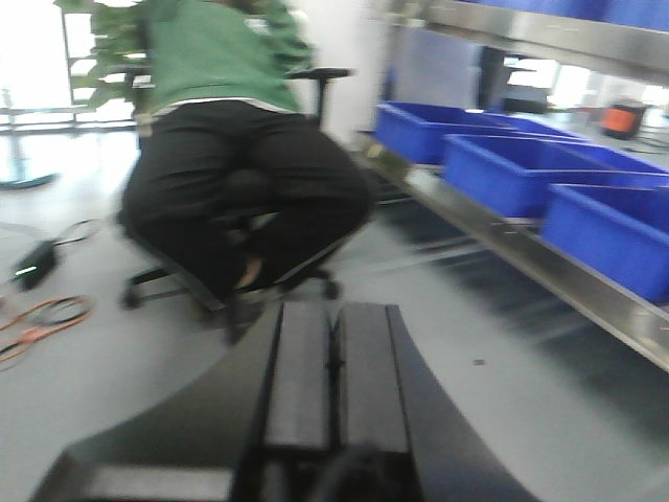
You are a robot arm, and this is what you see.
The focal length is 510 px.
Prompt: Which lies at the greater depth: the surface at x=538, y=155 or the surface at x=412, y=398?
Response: The surface at x=538, y=155.

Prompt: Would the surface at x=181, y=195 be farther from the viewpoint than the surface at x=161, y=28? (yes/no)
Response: No.

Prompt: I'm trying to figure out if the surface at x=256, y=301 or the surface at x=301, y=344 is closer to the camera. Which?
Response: The surface at x=301, y=344.

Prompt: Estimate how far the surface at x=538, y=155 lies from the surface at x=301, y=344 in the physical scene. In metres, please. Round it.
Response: 1.9 m.

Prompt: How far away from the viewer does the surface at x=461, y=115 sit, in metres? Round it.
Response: 2.1 m.

